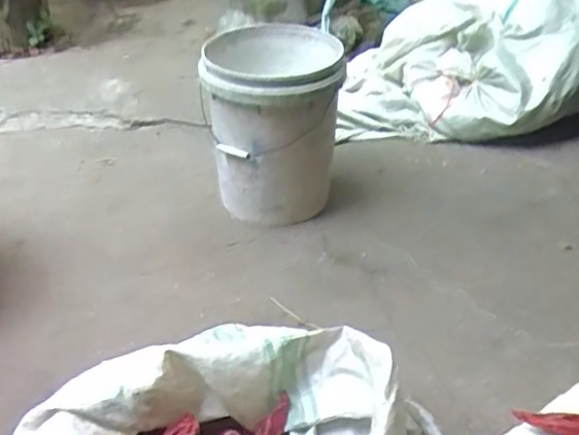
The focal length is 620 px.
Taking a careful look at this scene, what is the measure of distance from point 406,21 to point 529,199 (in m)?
0.742

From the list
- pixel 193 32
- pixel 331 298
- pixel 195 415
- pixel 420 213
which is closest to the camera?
pixel 195 415

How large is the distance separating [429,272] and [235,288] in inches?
15.49

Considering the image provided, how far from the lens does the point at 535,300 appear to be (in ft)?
3.882

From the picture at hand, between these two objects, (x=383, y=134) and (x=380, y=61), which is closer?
(x=383, y=134)

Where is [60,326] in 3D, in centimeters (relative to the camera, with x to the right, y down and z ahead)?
(-38.7, 18.3, 104.1)

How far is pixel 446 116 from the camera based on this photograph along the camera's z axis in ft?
5.493

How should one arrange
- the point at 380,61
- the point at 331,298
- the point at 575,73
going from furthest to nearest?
1. the point at 380,61
2. the point at 575,73
3. the point at 331,298

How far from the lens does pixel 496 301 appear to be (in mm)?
1186

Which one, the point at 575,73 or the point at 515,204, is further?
the point at 575,73

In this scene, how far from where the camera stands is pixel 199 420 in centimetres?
81.5

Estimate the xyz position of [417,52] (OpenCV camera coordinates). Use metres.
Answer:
(0.376, -0.484, 1.806)

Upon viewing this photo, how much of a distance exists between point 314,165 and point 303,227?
0.163 m

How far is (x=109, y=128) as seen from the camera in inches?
66.88

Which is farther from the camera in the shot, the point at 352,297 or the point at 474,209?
the point at 474,209

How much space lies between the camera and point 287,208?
1.318 metres

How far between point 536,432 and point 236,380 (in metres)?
0.376

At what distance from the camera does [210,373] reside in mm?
783

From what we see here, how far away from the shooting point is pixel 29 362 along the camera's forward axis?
3.449 ft

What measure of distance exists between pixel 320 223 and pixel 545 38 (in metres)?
0.856

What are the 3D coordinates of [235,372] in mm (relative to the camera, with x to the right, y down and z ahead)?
(-70, 201, 800)

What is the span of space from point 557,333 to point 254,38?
2.689ft

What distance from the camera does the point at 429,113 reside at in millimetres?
1693
